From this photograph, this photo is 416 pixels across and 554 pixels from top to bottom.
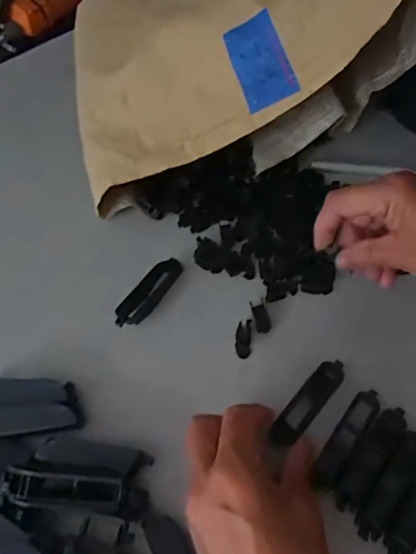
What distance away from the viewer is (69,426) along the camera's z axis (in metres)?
0.343

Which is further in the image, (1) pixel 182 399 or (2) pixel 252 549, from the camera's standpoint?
(1) pixel 182 399

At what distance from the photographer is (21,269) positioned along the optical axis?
44.9 cm

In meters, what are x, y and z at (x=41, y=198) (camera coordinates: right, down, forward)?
(-0.164, -0.084, 0.474)

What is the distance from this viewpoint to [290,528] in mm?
251

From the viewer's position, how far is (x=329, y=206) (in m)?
0.305

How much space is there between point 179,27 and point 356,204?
301mm

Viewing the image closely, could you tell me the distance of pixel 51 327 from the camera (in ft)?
1.374

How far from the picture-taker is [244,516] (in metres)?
0.242

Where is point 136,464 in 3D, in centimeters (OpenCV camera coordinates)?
(-4.3, 11.9, 32.9)

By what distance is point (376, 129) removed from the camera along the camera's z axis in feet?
1.566

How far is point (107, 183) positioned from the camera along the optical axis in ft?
1.396

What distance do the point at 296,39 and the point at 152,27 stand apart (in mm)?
191

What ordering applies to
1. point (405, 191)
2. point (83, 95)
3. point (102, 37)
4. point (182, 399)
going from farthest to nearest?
point (102, 37) → point (83, 95) → point (182, 399) → point (405, 191)

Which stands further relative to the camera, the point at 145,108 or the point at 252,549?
the point at 145,108

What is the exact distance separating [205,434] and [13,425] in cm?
14.5

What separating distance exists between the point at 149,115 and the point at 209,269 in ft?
0.553

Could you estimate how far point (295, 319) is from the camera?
1.237 feet

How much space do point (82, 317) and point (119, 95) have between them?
0.752ft

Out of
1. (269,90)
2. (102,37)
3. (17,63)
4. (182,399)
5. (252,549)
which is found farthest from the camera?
(17,63)

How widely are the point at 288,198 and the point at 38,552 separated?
32.4cm

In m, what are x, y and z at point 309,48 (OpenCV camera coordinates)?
(0.090, -0.204, 0.369)

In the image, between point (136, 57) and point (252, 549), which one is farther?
point (136, 57)
